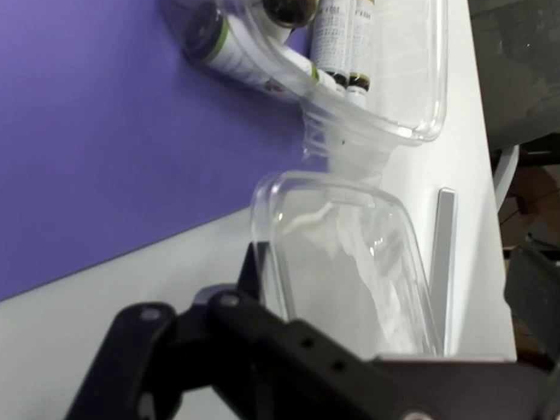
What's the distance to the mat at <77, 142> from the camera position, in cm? 15.7
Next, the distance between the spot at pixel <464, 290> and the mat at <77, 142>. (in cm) 42.2
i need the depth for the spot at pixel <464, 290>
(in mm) 465
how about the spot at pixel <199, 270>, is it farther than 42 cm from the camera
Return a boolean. false
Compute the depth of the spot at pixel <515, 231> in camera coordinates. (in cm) 186.7
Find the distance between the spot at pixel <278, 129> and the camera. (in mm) 239
